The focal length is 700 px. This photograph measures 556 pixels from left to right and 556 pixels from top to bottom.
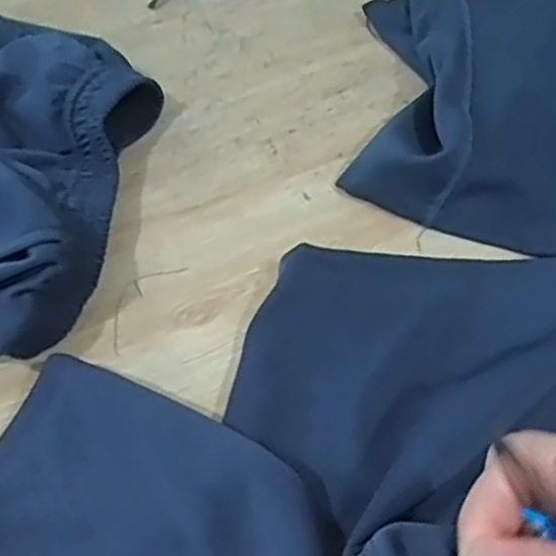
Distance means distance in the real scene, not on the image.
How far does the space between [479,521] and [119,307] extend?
0.286 m

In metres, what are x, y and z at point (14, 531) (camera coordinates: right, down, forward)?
(-0.128, 0.123, 0.347)

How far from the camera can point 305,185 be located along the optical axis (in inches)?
19.07

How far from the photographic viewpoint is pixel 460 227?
451mm

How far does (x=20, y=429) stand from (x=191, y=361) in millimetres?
97

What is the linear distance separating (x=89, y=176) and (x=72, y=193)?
2.3 cm

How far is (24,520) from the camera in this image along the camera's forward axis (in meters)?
0.350

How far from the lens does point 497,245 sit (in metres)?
0.445

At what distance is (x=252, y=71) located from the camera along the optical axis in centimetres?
55.0

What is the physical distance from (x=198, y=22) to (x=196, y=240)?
0.728 feet

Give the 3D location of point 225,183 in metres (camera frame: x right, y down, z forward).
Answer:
(-0.036, -0.065, 0.487)

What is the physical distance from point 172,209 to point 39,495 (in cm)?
20.0

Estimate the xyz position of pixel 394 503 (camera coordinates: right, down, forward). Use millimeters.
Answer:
(50, 97, 302)

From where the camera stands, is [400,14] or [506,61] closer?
[506,61]

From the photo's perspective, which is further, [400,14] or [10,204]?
[400,14]

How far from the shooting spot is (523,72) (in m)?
0.458

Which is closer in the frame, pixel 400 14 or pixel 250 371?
pixel 250 371

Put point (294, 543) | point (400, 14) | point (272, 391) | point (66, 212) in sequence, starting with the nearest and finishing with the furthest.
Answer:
point (294, 543) < point (272, 391) < point (66, 212) < point (400, 14)

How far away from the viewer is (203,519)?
0.336m

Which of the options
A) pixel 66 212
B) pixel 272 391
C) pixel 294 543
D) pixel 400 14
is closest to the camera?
pixel 294 543

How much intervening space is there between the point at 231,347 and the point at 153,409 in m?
0.069

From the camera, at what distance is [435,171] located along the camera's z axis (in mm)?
451

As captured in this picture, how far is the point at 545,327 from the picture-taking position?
15.33 inches
